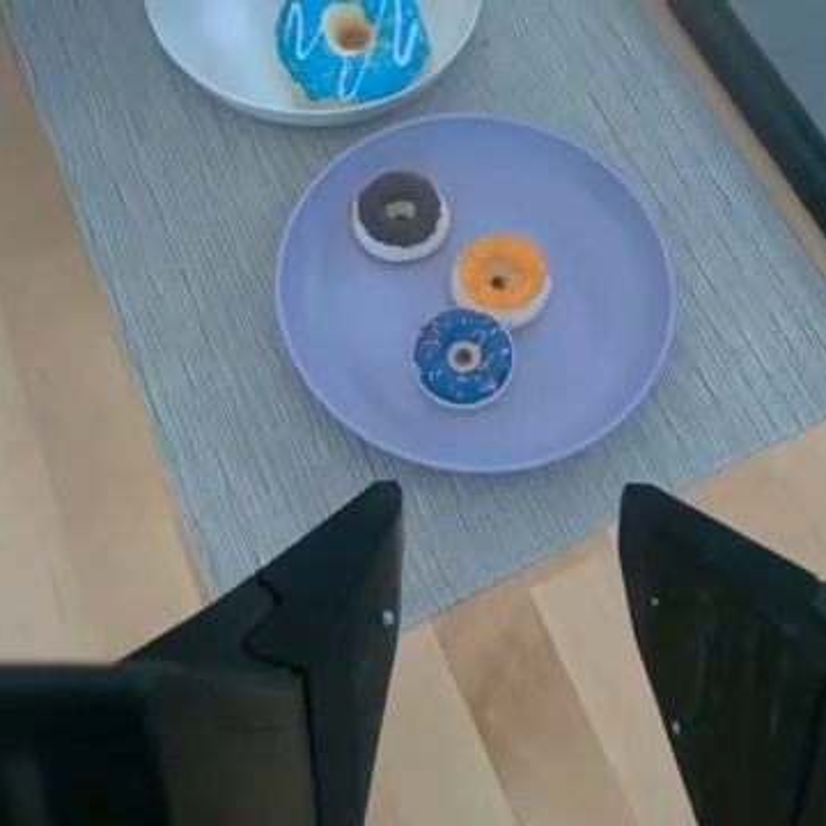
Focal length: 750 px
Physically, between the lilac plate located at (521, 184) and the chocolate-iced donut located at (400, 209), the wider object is the lilac plate.
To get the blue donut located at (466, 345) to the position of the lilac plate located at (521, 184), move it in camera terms 3.3 cm right, 9.3 cm up and 5.1 cm forward.
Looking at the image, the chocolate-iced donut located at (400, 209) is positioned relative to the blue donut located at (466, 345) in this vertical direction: up.
